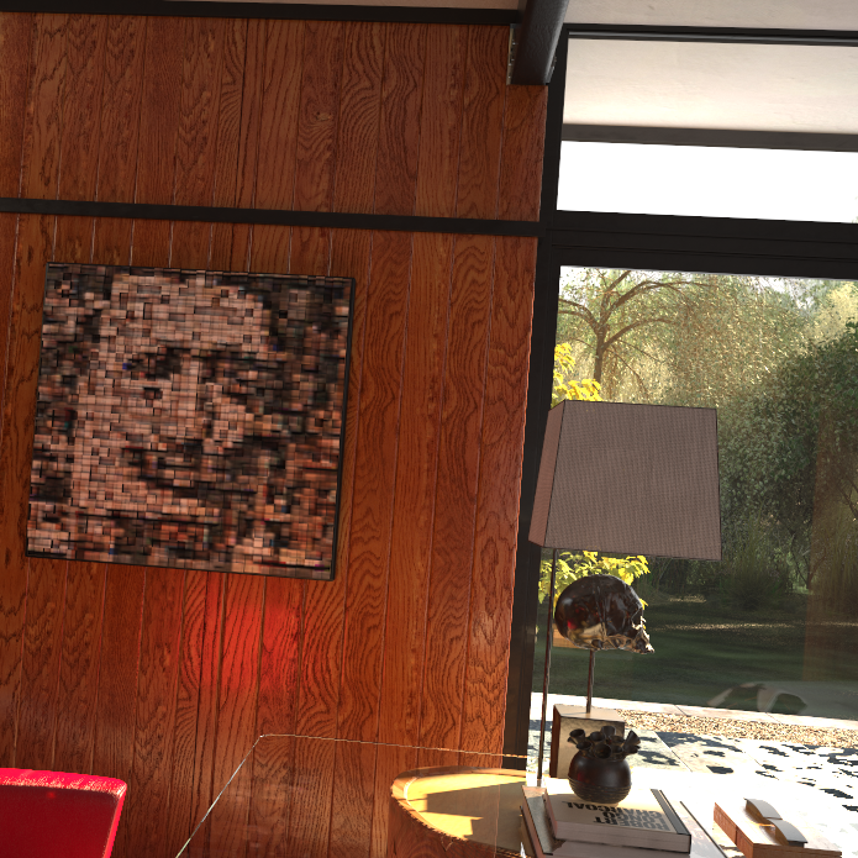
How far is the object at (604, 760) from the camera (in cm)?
175.5
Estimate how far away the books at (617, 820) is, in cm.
174.2
